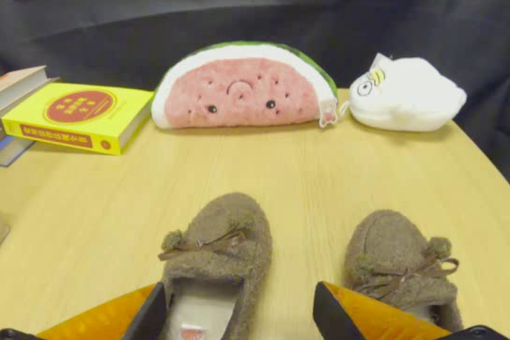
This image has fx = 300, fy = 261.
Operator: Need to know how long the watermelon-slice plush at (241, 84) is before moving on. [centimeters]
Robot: 27.3 cm
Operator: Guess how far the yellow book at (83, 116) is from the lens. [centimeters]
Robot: 45.2 cm
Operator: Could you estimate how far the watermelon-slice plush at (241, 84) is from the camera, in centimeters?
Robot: 43.4 cm
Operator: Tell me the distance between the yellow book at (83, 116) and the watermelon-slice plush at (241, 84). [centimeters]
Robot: 27.3 cm
